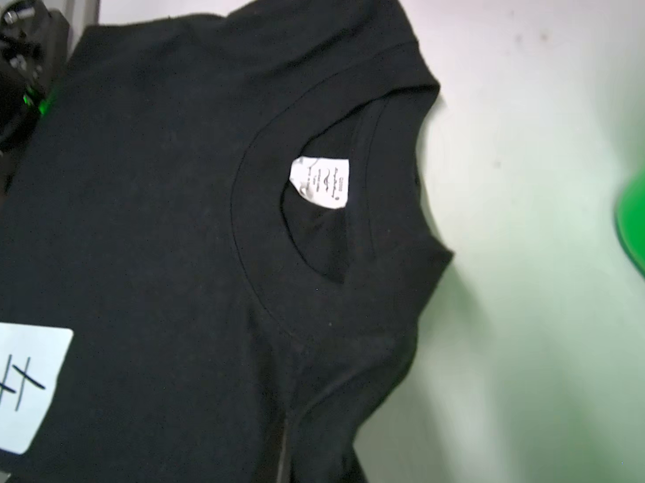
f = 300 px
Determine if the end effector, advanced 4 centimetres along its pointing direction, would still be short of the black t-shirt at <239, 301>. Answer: Yep.
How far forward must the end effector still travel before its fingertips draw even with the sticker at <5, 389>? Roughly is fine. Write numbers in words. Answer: Three centimetres.
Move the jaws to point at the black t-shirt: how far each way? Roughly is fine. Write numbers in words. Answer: Left three centimetres, up one centimetre.
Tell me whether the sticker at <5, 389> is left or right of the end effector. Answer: Left.
